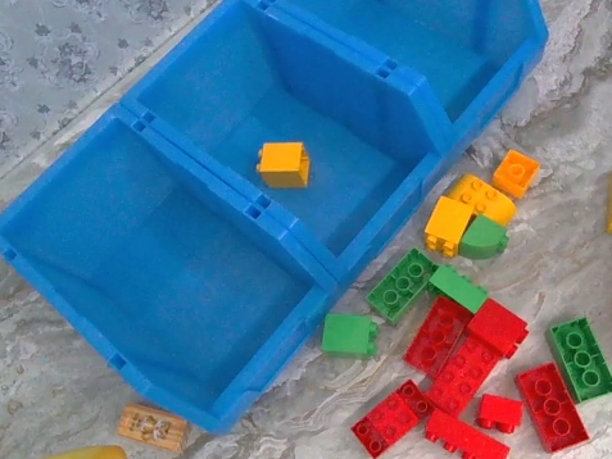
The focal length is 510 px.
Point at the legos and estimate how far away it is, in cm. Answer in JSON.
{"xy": [468, 360], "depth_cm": 41.3}
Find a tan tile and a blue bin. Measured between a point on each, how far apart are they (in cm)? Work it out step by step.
Tan tile: at (152, 425), depth ≈ 43.0 cm
Blue bin: at (172, 269), depth ≈ 48.8 cm
Offset across the image ≈ 13.5 cm
Depth offset = 48.8 − 43.0 = 5.8 cm
Total distance = √(offset across the image² + depth offset²) = √(13.5² + 5.8²) = 14.7 cm
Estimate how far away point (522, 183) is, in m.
0.47
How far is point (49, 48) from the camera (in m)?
0.53
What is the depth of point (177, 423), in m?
0.43
